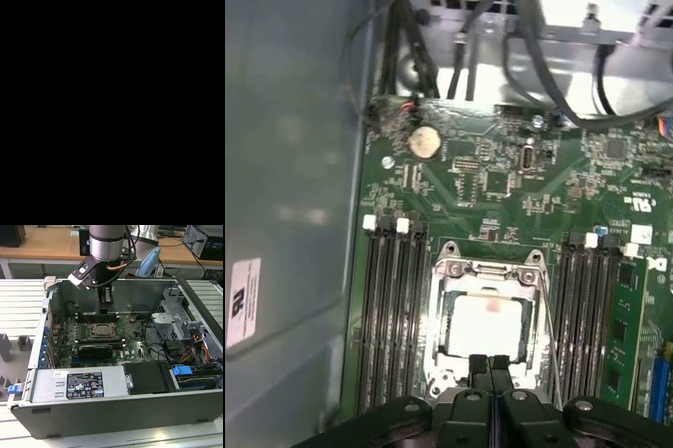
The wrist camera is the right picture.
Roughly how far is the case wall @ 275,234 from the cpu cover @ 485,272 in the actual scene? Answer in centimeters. About 12.5 centimeters
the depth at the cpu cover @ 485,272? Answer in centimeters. About 23.4 centimeters
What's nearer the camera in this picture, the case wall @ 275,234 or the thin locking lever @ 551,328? The case wall
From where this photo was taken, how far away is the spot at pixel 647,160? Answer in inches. About 9.1 inches
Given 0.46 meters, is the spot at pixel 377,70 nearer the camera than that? Yes
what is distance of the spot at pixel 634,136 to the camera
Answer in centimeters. About 23.3 centimeters
